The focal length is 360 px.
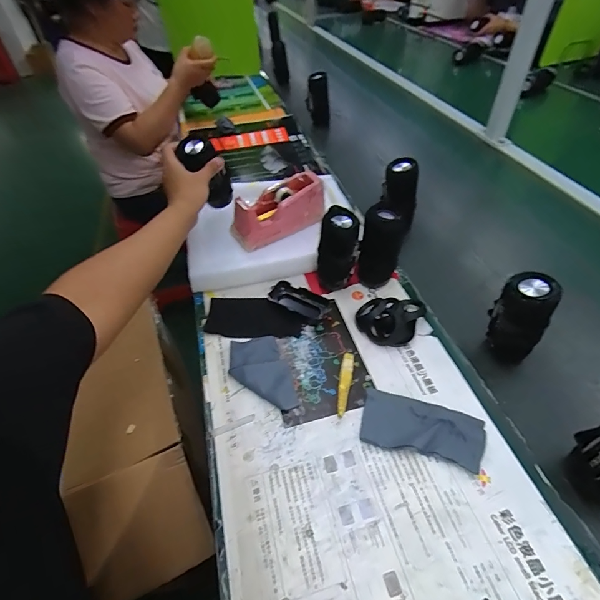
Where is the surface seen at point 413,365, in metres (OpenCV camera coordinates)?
(0.175, 0.102, 0.550)

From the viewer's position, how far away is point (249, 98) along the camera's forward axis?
1.462 meters

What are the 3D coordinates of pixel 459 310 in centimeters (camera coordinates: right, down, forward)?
(53.5, 3.4, 118.8)

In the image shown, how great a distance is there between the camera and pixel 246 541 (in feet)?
1.333

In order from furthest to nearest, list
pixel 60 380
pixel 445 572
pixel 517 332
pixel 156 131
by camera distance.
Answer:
pixel 156 131 → pixel 60 380 → pixel 517 332 → pixel 445 572

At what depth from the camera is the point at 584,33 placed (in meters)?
1.480

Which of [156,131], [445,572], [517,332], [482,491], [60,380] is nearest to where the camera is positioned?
[445,572]

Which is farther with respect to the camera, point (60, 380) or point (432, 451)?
point (60, 380)

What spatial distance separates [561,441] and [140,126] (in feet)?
4.199

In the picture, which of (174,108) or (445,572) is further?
(174,108)

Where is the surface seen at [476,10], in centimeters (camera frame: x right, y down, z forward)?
(101.5, -166.4, 203.9)

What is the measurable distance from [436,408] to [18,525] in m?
0.634

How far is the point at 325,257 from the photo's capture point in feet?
2.061

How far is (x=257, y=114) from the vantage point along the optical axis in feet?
4.511

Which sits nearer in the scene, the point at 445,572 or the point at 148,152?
the point at 445,572

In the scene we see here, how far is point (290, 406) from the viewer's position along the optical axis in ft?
1.691

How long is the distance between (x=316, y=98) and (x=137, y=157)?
639mm

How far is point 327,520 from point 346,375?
0.192 metres

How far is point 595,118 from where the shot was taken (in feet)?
3.937

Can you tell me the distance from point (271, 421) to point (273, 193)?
1.492ft

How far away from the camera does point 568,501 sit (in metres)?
0.413

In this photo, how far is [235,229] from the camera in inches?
27.85

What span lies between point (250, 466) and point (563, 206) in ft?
3.510
